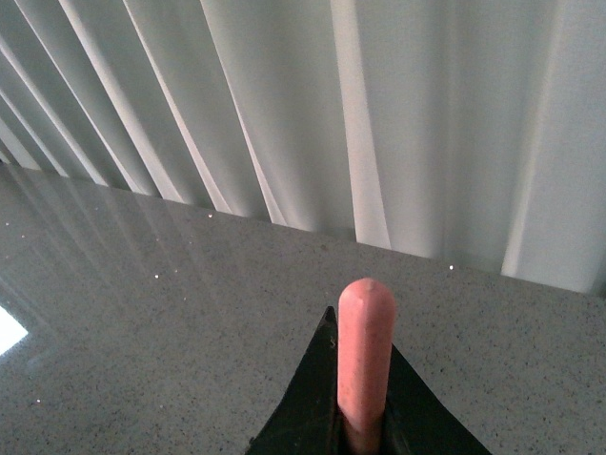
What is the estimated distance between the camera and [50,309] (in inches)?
22.59

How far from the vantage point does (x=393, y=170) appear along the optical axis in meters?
0.424

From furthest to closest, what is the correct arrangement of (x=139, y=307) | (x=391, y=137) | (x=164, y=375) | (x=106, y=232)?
1. (x=106, y=232)
2. (x=139, y=307)
3. (x=164, y=375)
4. (x=391, y=137)

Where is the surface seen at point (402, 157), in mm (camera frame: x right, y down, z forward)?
(108, -75, 410)

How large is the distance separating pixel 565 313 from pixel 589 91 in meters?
0.220

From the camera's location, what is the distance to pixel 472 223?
48.4 cm

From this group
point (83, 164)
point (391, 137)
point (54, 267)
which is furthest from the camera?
point (83, 164)

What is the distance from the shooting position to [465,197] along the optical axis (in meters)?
0.470

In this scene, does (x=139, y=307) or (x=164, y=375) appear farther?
(x=139, y=307)

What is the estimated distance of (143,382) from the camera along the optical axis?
0.427 m

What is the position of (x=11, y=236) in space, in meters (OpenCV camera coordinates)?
(-0.627, 0.018, 0.810)

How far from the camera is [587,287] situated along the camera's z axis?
0.401m

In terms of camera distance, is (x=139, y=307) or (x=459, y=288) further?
(x=139, y=307)

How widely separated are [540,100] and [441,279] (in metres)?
0.223

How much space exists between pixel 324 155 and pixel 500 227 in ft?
0.771

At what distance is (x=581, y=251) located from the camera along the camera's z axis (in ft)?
1.232

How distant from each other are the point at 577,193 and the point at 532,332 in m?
0.141

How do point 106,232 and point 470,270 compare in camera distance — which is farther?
point 106,232

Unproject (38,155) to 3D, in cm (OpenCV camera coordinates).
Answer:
(-72.7, -19.7, 103.6)

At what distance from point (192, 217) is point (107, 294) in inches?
7.71

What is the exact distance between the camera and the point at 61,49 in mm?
642

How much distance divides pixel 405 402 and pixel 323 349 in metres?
0.020

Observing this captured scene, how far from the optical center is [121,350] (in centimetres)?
47.4
